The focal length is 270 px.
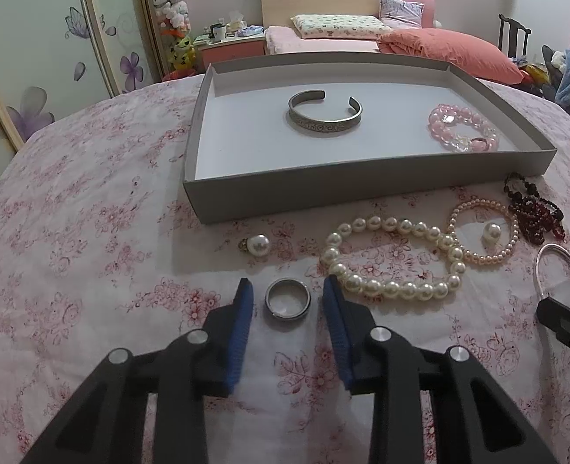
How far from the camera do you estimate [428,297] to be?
0.387ft

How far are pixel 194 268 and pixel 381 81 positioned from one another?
11.62 inches

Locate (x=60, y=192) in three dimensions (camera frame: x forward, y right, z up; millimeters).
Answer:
(190, -217, 35)

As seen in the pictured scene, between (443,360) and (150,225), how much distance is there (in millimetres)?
171

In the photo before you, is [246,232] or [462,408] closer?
[462,408]

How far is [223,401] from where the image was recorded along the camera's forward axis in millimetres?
99

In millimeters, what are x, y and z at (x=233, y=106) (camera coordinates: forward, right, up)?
(244, -51, 124)

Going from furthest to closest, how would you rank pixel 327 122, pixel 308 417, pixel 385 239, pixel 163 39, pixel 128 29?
pixel 163 39 > pixel 128 29 > pixel 327 122 > pixel 385 239 > pixel 308 417

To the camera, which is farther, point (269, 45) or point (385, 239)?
point (269, 45)

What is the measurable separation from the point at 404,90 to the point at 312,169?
227 millimetres

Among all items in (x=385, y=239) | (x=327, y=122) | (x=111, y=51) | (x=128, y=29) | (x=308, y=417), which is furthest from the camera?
(x=128, y=29)

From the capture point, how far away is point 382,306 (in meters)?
0.122

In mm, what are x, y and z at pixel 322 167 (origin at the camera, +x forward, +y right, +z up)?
(133, 19, 32)

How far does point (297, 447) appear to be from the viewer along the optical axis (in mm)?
86

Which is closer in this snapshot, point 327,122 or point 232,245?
point 232,245

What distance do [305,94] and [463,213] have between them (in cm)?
18.0

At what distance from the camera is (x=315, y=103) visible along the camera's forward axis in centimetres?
23.9

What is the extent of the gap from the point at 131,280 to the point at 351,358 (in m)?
0.127

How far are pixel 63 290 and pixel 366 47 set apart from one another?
5.666 feet

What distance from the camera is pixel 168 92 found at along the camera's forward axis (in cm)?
29.3

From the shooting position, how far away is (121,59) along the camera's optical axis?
3.702ft

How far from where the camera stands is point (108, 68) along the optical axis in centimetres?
100.1

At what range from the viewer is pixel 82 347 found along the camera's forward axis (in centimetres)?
10.9
